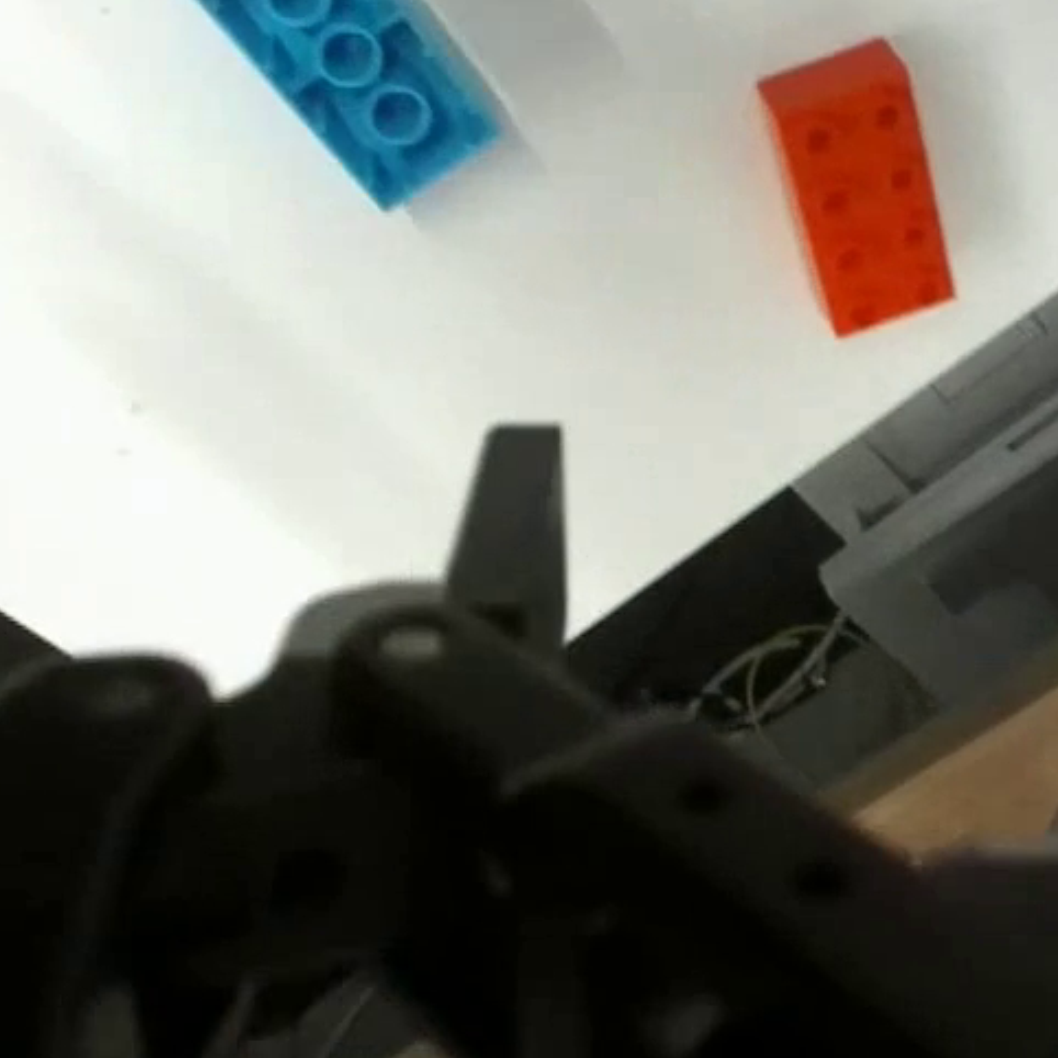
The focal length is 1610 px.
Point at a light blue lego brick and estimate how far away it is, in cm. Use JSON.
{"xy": [341, 36], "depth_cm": 33.4}
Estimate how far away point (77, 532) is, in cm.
40.5
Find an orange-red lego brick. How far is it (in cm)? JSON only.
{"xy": [857, 189], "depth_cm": 36.6}
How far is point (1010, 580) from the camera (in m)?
1.097
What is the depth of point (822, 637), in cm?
134.1
